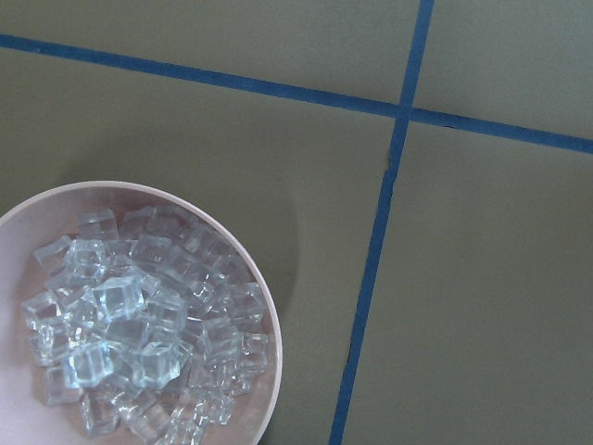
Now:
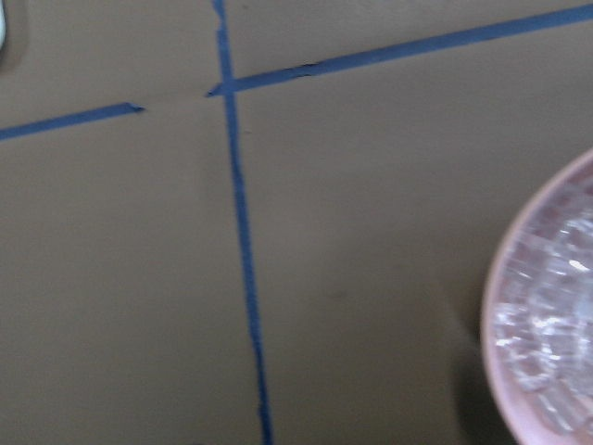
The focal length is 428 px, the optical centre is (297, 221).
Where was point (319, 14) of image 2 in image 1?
out of view
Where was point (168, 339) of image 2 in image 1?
out of view
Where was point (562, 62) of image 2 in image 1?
[179, 113]
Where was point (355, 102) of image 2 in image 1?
[10, 83]
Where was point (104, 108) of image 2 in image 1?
out of view
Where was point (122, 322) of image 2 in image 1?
out of view
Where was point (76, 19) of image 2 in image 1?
out of view
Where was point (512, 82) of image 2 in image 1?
[138, 114]
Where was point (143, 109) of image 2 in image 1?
out of view
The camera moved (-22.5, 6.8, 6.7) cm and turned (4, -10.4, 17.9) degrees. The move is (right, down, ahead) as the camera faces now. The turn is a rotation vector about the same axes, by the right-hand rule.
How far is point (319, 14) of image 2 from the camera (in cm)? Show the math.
Same point in image 1: out of view, so can't triangulate
Estimated depth ≈ 31.7 cm
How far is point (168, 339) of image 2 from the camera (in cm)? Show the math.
Same point in image 1: out of view, so can't triangulate
Estimated depth ≈ 35.7 cm
